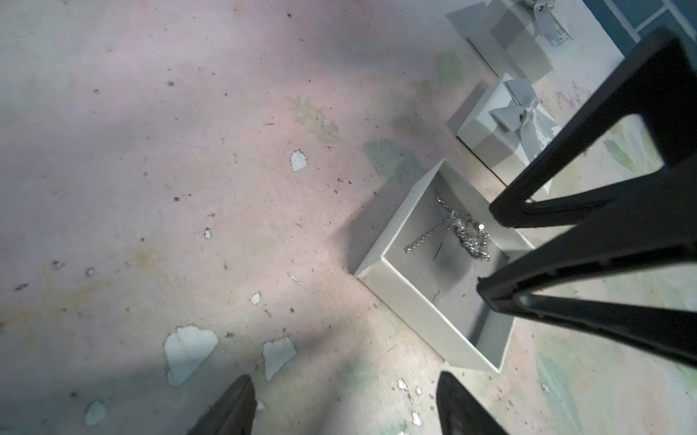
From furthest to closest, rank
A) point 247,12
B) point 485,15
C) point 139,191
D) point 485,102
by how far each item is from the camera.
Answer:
point 485,15, point 485,102, point 247,12, point 139,191

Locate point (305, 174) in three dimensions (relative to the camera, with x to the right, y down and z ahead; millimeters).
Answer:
(-24, -21, 143)

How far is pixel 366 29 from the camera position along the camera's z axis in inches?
7.94

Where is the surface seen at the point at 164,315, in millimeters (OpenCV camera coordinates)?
(-72, 36, 100)

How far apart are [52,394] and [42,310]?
27 millimetres

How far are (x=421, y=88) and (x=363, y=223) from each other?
0.12 metres

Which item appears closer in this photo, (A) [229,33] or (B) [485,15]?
(A) [229,33]

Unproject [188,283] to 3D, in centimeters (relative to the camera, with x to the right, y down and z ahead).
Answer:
(-6.6, 2.6, 10.6)

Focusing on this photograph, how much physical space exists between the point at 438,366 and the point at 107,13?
0.779 ft

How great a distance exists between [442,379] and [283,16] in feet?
0.69

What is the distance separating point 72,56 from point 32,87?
2.1cm

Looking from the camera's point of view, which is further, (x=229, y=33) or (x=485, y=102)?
(x=485, y=102)

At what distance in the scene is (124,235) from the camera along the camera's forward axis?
0.342 ft

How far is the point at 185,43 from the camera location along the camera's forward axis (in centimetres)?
14.4

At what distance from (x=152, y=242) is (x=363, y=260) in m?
0.09

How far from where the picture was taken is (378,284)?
0.13m

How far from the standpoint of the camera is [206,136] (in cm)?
13.0

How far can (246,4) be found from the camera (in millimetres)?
168

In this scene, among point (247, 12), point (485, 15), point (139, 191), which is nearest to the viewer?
point (139, 191)

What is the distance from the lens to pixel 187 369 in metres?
0.10

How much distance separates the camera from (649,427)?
0.17 m

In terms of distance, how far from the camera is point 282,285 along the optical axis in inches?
4.70

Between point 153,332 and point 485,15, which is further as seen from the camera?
point 485,15
